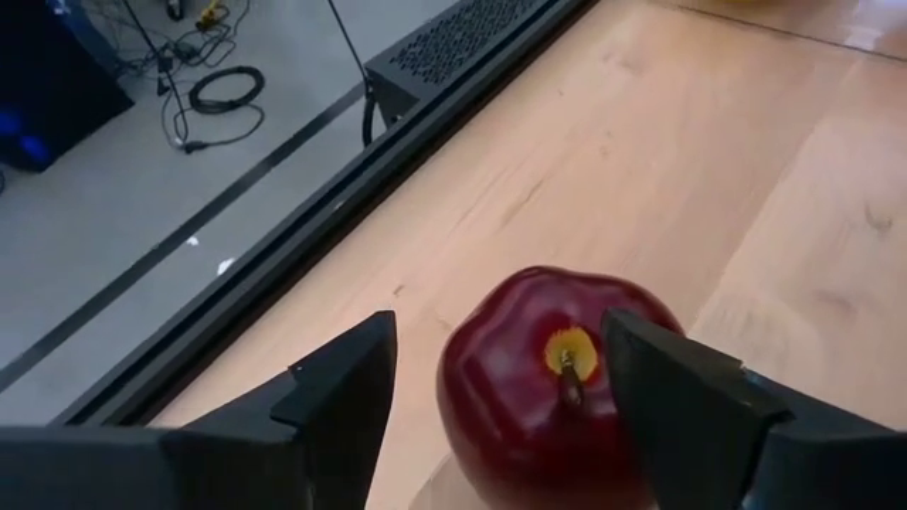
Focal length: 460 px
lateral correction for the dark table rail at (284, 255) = left
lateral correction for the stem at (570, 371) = right
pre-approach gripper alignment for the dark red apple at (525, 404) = right 5 millimetres; down 11 millimetres
